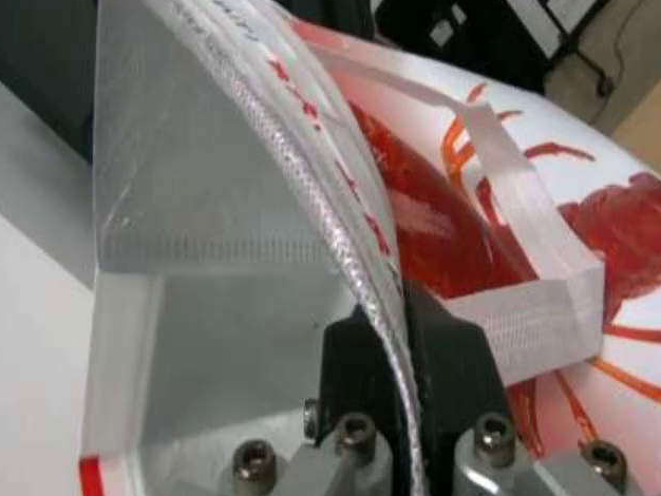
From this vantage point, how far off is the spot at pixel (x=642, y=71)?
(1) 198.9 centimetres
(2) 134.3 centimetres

(1)

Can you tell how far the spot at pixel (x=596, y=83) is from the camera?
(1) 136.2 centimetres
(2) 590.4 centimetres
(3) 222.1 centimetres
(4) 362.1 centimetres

(3)

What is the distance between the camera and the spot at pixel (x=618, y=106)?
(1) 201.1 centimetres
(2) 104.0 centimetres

(1)

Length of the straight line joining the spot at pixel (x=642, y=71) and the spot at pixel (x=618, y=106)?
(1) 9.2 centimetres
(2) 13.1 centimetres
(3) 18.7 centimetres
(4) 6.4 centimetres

(2)

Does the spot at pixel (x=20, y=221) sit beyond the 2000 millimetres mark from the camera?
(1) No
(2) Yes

(1)

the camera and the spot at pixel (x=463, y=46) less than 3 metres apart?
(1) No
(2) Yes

(2)

